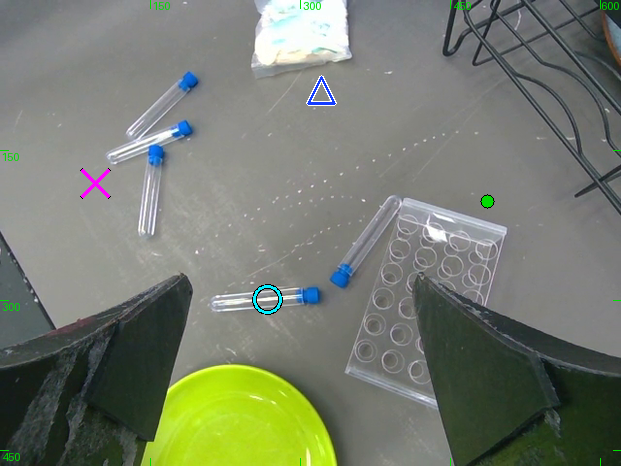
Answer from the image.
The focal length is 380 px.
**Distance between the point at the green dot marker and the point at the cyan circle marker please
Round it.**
It's about 20 cm.

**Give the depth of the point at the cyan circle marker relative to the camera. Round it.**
About 31 cm.

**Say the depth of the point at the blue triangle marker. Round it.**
I'd say 36 cm.

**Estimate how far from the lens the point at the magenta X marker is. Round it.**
Maybe 36 cm.

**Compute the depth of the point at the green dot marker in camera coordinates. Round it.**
31 cm, roughly.

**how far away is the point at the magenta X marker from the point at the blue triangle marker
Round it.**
Estimated: 23 cm.

